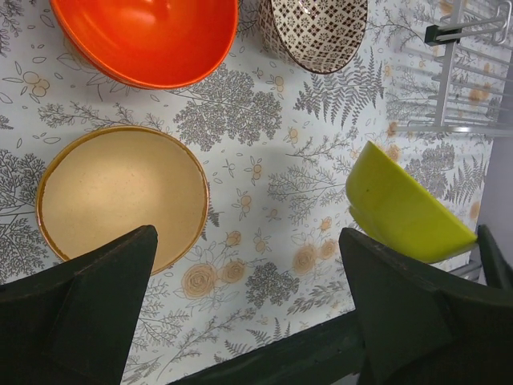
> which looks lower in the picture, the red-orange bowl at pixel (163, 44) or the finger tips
The finger tips
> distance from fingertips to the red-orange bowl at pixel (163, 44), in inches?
6.1 in
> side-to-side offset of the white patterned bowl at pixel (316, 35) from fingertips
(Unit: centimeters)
Right: 6.8 cm
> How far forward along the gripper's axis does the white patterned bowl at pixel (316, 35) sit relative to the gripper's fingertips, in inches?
10.0 in
